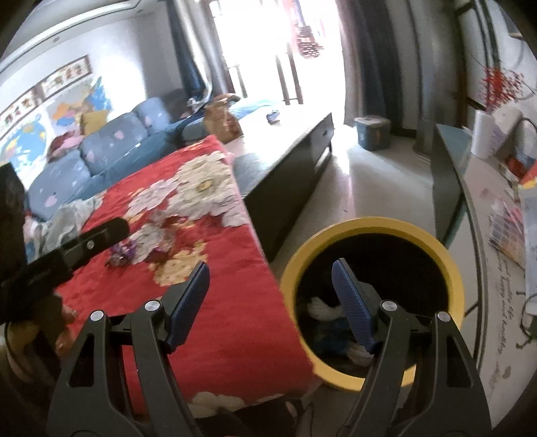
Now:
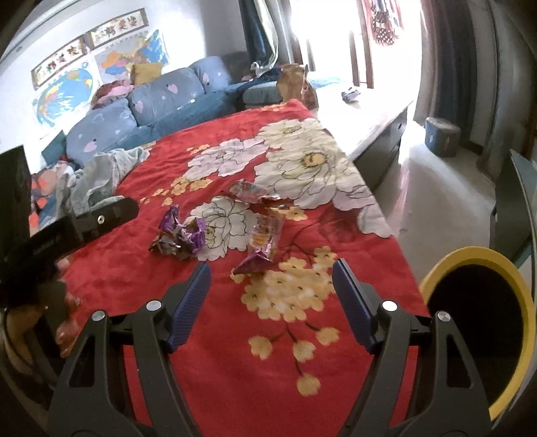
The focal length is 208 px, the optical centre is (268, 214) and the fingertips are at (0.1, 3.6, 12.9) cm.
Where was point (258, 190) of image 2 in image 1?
[166, 213]
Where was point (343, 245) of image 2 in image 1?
[211, 237]
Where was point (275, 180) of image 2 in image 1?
[179, 205]
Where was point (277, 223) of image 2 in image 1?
[175, 232]
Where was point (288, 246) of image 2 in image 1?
[179, 244]
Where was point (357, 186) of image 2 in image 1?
[227, 197]
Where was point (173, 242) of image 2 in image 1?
[118, 256]
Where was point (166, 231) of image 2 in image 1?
[115, 251]
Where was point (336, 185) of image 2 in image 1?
[213, 200]
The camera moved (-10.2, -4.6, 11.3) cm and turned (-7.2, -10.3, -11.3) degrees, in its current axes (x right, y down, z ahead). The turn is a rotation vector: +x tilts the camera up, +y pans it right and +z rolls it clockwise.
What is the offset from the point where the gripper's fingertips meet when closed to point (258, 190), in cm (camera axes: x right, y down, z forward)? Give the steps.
Match in image 1: (166, 213)
Lens distortion: too large to triangulate
Estimated depth ≈ 24.7 cm
Right of the camera = (x - centre x) * depth / focal length = (258 - 268) * 24.7 / 208 = -1.2 cm
Down from the camera = (y - centre y) * depth / focal length = (190 - 214) * 24.7 / 208 = -2.8 cm
Offset = (right, down, depth) - fingertips = (-1.2, -2.8, 24.7) - (0.1, 3.6, 12.9) = (-1.3, -6.4, 11.8) cm
Is that point where the fingertips would close? no
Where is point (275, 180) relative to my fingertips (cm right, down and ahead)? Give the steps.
Match in image 1: (179, 205)
Lens distortion: too large to triangulate
Estimated depth ≈ 27.9 cm
Right of the camera = (x - centre x) * depth / focal length = (275 - 268) * 27.9 / 208 = 0.9 cm
Down from the camera = (y - centre y) * depth / focal length = (180 - 214) * 27.9 / 208 = -4.6 cm
Offset = (right, down, depth) - fingertips = (0.9, -4.6, 27.9) - (0.1, 3.6, 12.9) = (0.8, -8.2, 15.0) cm
Is that point where the fingertips would close? no
